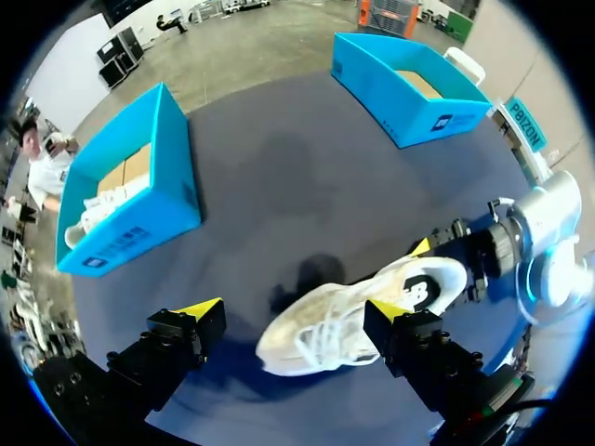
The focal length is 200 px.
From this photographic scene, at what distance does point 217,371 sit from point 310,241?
277 mm

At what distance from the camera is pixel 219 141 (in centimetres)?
36.2

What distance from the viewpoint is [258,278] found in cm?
28.9

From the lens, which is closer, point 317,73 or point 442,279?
point 442,279

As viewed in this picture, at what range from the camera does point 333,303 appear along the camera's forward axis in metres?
0.218

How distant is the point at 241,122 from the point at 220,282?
32.9 centimetres

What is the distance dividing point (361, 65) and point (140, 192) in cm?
45.9

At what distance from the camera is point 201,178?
1.112ft

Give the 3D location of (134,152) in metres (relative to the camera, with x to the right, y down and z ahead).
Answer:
(-0.435, -0.202, 0.367)

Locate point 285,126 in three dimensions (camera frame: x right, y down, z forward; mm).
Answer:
(-20, -207, 365)

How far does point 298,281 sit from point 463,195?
40.2cm

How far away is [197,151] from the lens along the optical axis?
14.07 inches

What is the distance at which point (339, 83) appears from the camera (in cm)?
40.9

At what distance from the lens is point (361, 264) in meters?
0.290

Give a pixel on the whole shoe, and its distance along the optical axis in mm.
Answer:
(340, 313), 193 mm

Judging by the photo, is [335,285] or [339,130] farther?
[339,130]

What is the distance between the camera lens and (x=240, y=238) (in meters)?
0.307
